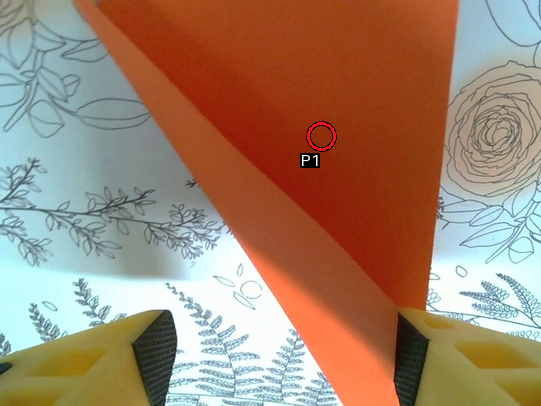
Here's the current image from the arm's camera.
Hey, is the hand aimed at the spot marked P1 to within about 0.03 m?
no

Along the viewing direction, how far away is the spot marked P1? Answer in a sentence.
The spot marked P1 sits about 0.093 m away.

